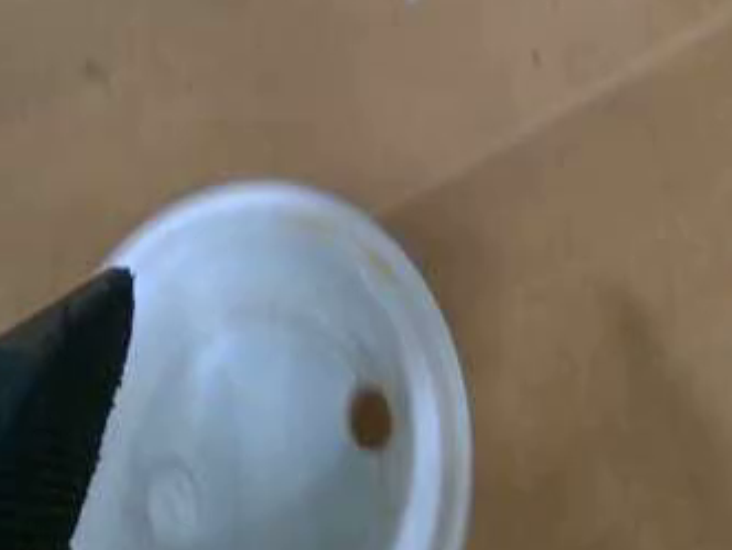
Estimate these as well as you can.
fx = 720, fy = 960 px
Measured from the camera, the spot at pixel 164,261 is one hundred fifty-seven millimetres away.
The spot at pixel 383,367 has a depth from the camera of one hundred fifty millimetres.
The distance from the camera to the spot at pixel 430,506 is one hundred forty millimetres.
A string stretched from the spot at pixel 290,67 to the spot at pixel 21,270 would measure seventy-five millimetres.
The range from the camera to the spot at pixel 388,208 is one hundred sixty-eight millimetres.
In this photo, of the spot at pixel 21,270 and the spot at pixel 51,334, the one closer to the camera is the spot at pixel 51,334.
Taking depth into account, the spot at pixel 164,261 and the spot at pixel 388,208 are fifty-one millimetres apart.
